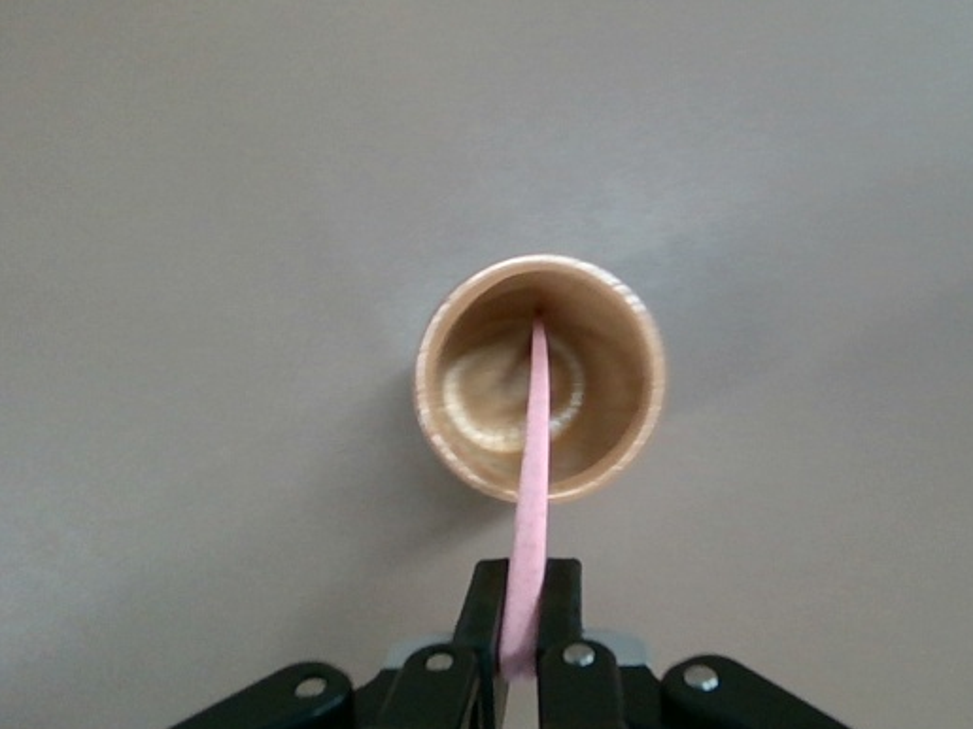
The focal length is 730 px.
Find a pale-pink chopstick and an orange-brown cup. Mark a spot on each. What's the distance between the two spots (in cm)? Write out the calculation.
Pale-pink chopstick: at (533, 442), depth ≈ 20.7 cm
Orange-brown cup: at (633, 393), depth ≈ 27.4 cm
Gap in the image plane ≈ 3.5 cm
Depth gap = 27.4 - 20.7 = 6.7 cm
Straight-line distance = √(gap in the image plane² + depth gap²) = √(3.5² + 6.7²) = 7.6 cm
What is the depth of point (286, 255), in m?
0.336
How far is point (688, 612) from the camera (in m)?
0.351
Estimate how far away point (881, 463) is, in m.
0.370
